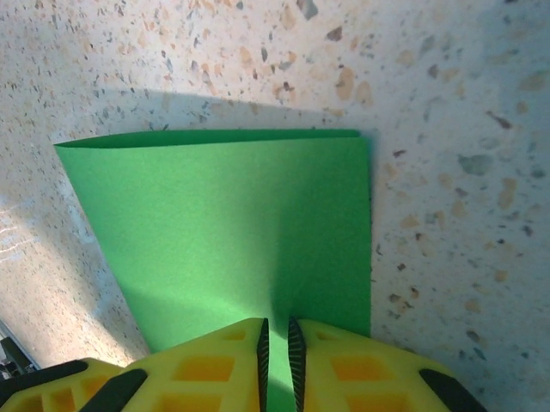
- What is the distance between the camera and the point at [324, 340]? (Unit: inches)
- I'd estimate 3.0 in.
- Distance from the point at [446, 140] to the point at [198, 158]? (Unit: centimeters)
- ~5.8 cm
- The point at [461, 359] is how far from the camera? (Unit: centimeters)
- Around 6.6 cm.
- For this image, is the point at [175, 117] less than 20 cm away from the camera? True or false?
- True.
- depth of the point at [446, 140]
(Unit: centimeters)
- The camera is 5.5 cm from the point at [446, 140].
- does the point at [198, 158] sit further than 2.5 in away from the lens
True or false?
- True.
